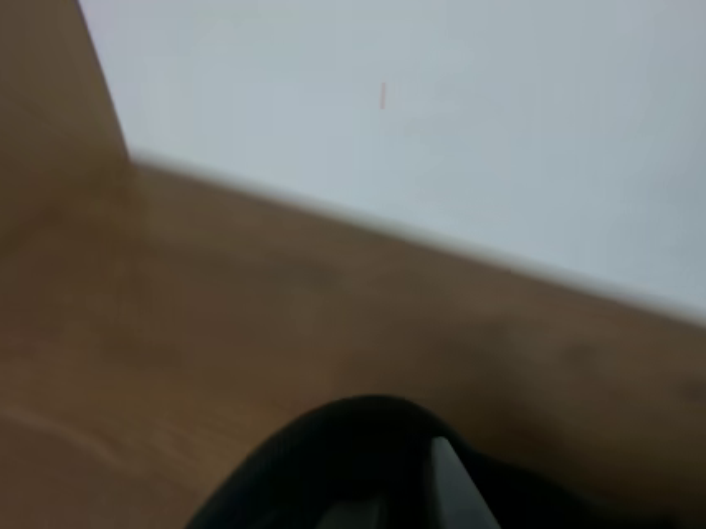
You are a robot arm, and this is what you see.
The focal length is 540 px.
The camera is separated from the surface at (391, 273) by 581 mm.
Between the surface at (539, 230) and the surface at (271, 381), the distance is 320 mm.
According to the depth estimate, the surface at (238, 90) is 614 mm from the camera.
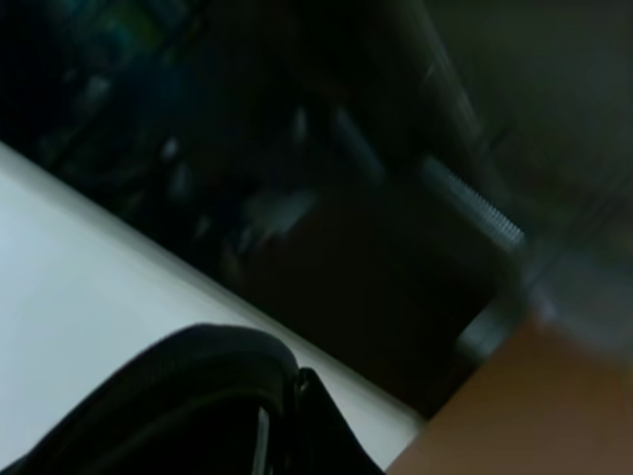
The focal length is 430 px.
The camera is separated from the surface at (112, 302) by 479 mm.
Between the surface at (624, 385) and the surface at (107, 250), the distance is 1054 mm.
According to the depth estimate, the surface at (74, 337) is 470 mm from the camera.
